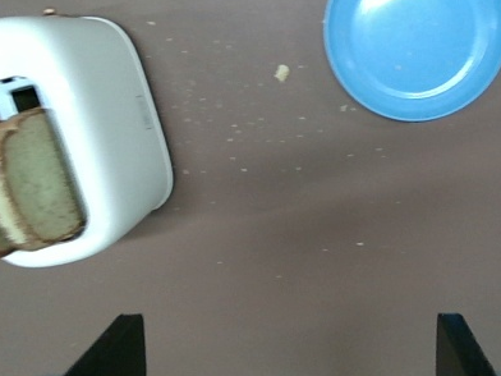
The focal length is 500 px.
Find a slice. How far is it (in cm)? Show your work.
Pixel: (22, 164)
Endpoints: (6, 120), (48, 245)
Apparent size = √((48 − 6)² + (245 − 120)²) = 132 px
Real size ≈ 10.4 cm
Distance = focal length × real size ÷ apparent size = 500 × 10.4 ÷ 132 = 39.4 cm
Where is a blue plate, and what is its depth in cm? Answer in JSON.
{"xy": [417, 13], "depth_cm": 54.2}
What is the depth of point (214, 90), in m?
0.573
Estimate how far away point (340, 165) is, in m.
0.587
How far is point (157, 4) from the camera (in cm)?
55.5
